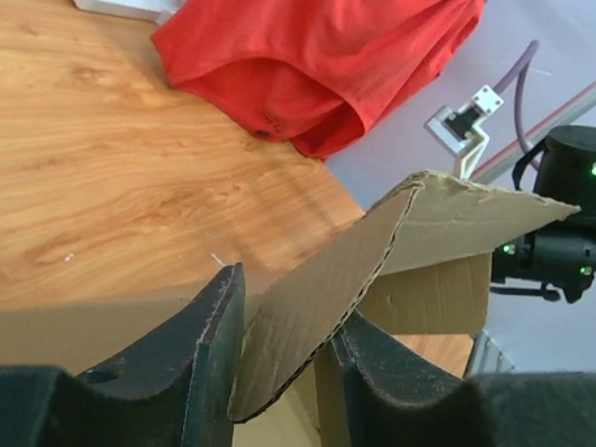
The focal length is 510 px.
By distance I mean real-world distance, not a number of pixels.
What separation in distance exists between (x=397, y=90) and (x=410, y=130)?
0.434 ft

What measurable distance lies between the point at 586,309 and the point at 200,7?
2.313ft

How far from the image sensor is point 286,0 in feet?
1.921

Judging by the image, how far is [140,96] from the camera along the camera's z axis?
0.590m

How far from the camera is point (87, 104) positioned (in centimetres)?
51.2

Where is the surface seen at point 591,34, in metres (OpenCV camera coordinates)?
(0.402, -0.259, 0.701)

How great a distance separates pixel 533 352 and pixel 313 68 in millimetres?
580

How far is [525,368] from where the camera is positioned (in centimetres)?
85.2

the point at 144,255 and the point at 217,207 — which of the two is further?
the point at 217,207

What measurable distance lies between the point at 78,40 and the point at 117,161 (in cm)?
19.0

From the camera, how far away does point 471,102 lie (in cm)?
40.9

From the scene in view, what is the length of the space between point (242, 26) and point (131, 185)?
240 mm

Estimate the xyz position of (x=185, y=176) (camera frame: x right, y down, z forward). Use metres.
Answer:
(-0.124, -0.052, 0.552)

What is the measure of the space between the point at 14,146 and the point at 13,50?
0.137m

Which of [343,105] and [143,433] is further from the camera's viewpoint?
[343,105]

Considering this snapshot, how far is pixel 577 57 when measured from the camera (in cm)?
71.5

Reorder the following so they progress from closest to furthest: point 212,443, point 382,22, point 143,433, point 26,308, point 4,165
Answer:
point 143,433, point 212,443, point 26,308, point 4,165, point 382,22

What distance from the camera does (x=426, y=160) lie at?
2.744ft

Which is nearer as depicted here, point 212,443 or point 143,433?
point 143,433

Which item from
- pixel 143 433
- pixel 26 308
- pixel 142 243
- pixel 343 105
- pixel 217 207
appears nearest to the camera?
pixel 143 433

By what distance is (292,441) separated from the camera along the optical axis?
41.9 centimetres

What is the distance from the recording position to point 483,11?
74.6 cm

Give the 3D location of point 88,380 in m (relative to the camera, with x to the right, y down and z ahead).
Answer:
(-0.029, 0.022, 0.070)
